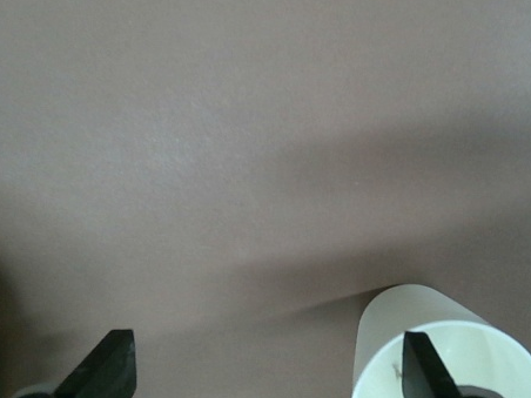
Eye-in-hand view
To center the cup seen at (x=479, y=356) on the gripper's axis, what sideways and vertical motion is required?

Needs 0.102 m to the right and 0.030 m down to point at the cup seen at (x=479, y=356).

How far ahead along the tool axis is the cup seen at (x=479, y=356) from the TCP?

Approx. 0.062 m.

